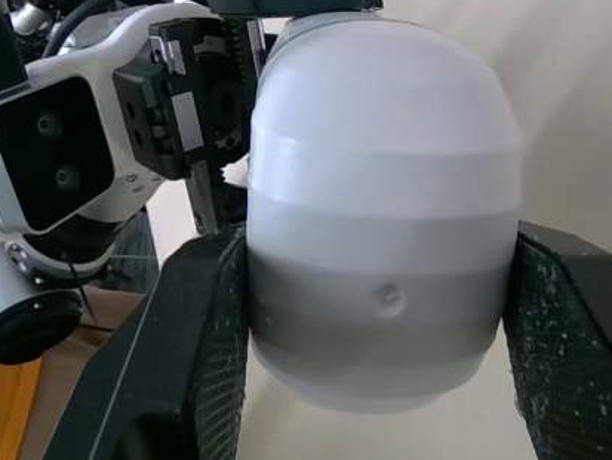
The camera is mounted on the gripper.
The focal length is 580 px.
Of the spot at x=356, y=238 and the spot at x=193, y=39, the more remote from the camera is the spot at x=193, y=39.
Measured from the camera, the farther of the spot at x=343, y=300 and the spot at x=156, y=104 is the spot at x=156, y=104.
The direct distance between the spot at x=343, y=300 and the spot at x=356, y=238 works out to 0.009 m.
